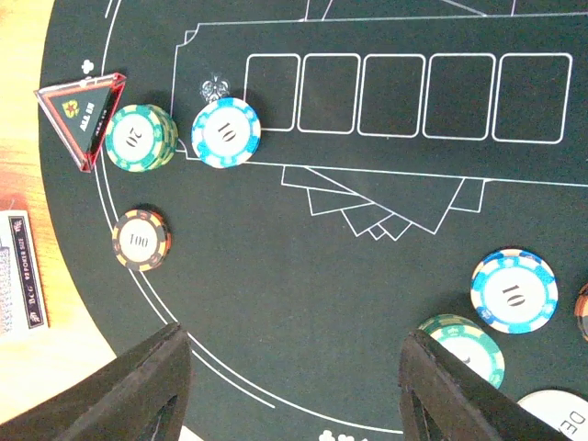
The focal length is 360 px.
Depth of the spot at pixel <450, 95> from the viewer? 19.4 cm
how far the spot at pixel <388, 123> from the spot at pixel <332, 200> 5.4 cm
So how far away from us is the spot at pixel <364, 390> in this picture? 20.8 cm
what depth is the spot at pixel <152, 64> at 23.5 cm
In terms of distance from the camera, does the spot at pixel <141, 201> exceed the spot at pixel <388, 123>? yes
